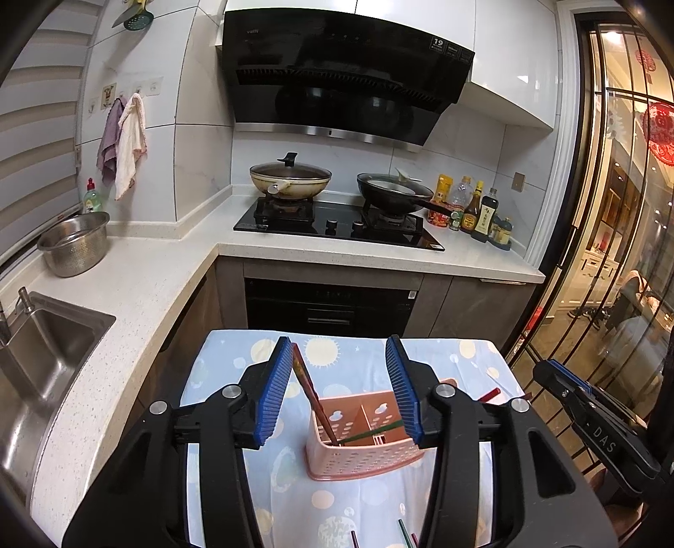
The straight-line distance between the surface at [239, 289] and the surface at [484, 166] is 1404 millimetres.
Looking through the camera, the surface at [530, 198] is about 978 millimetres away.
distance from the surface at [530, 198] to the surface at [364, 130] is roughly 875 millimetres
From the look of it, the surface at [244, 231] is 810 millimetres from the camera.
The actual distance between the surface at [348, 315] and the surface at [244, 231] is close to 459 millimetres.
The surface at [364, 130] is at a depth of 1040 millimetres.
